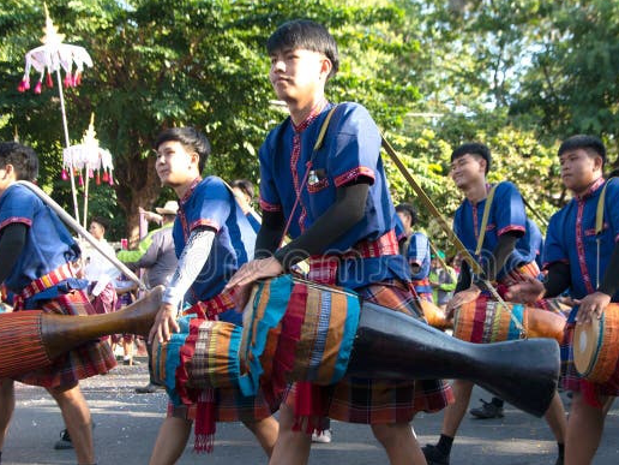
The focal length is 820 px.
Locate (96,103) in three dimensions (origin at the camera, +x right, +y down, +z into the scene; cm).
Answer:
(-422, -255, 1673)

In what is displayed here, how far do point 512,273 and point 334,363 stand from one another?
3417 millimetres

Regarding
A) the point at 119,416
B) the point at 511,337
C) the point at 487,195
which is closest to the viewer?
the point at 511,337

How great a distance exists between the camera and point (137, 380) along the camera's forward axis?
9544 millimetres

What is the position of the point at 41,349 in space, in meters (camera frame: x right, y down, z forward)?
(-1.24, 0.54, 3.89)

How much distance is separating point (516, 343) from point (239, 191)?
4242 millimetres

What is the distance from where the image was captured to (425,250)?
28.2ft

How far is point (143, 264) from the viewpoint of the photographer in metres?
6.84

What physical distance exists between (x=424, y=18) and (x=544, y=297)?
2267 centimetres

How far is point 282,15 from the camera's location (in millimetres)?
16478

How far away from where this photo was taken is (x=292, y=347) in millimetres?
2517

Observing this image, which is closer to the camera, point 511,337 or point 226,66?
point 511,337

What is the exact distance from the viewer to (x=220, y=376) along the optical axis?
9.53ft

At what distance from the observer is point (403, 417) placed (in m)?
2.81

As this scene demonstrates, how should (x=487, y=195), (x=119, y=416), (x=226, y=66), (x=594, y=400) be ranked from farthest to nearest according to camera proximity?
(x=226, y=66), (x=119, y=416), (x=487, y=195), (x=594, y=400)

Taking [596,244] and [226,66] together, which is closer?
[596,244]

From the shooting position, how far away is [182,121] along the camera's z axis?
1694 cm

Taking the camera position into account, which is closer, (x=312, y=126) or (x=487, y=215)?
(x=312, y=126)

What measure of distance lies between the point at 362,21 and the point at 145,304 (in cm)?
1443

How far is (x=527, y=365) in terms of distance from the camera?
8.58 ft

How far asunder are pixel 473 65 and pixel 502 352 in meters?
23.2

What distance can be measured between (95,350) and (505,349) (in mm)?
2450

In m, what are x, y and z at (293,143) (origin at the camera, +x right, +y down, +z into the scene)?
(-0.06, -0.33, 3.08)
